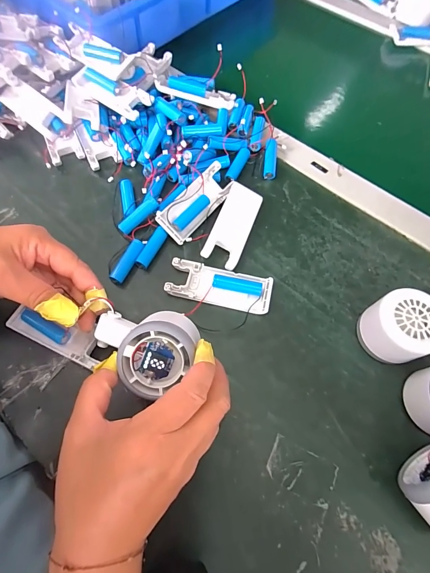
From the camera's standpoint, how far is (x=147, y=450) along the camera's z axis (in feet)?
0.607

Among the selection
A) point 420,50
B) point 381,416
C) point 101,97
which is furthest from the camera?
point 420,50

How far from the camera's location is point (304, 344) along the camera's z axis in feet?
1.013

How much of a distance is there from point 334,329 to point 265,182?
0.646 ft

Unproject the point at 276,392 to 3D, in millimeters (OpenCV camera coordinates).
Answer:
(57, 97, 288)

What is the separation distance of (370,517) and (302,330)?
6.24 inches

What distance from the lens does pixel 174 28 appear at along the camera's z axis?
477 mm

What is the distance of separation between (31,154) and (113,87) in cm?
13.4

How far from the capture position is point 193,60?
20.35 inches

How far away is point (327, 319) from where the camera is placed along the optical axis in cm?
31.9

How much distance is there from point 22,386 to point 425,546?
35.7 centimetres

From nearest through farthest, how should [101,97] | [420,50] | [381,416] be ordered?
[381,416], [101,97], [420,50]

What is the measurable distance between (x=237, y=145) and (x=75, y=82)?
220 millimetres

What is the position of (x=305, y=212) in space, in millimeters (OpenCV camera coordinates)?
(107, -87, 371)

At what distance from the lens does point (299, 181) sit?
0.391 m

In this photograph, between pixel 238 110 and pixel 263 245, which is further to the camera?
pixel 238 110

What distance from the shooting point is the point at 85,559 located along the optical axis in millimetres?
178

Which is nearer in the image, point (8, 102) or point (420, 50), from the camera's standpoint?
point (8, 102)

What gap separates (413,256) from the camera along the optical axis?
0.349 m

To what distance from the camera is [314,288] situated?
0.333 m

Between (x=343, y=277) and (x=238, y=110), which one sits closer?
(x=343, y=277)

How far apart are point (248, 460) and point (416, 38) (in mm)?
653

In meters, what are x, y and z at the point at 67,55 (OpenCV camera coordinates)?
(-0.187, -0.294, 0.399)
